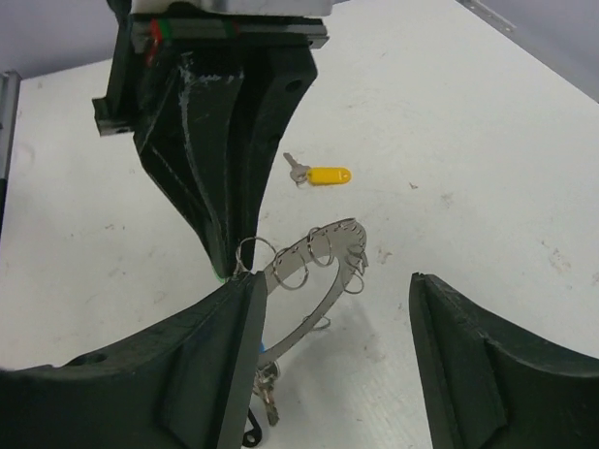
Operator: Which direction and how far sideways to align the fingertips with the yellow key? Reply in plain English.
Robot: 0.9 in left or so.
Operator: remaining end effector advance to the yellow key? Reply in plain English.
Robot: Approximately 10.3 in.
